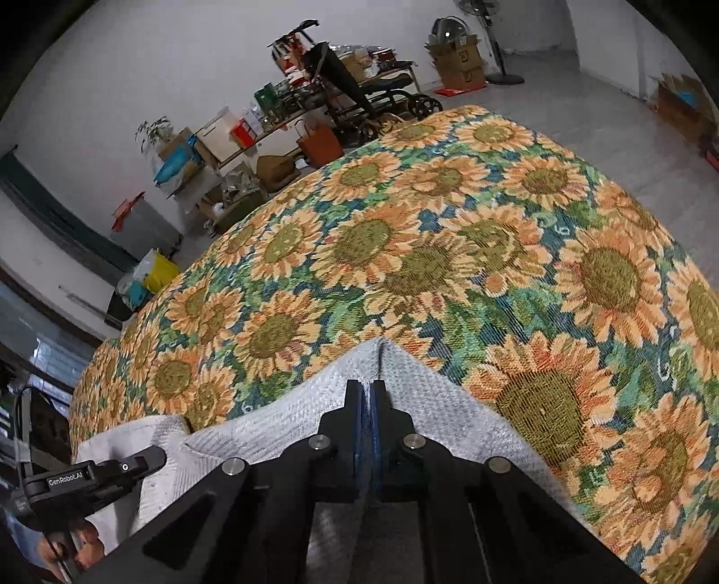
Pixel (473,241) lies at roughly 15.3 centimeters from the camera.
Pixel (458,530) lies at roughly 4.4 centimeters from the camera.
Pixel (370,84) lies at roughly 129.0 centimeters from the camera.
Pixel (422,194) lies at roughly 19.2 centimeters from the camera.
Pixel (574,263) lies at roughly 11.9 centimeters from the camera.
